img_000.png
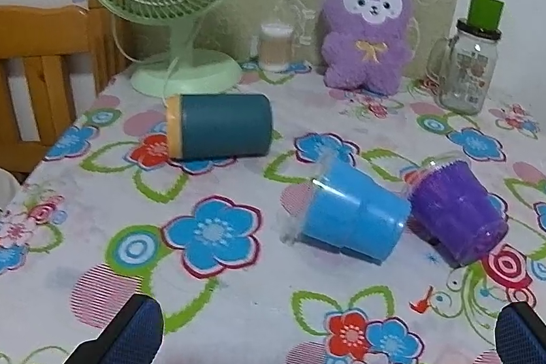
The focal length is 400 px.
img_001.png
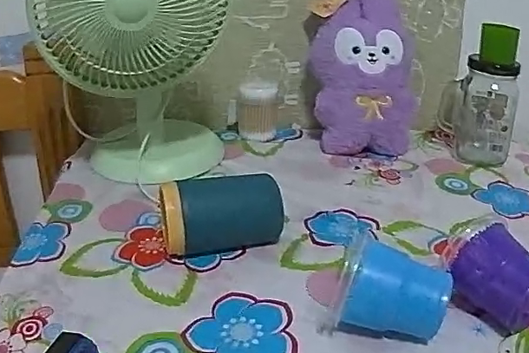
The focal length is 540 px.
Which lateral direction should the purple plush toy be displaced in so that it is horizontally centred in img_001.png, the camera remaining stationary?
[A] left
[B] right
A
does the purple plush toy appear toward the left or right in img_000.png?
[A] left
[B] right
B
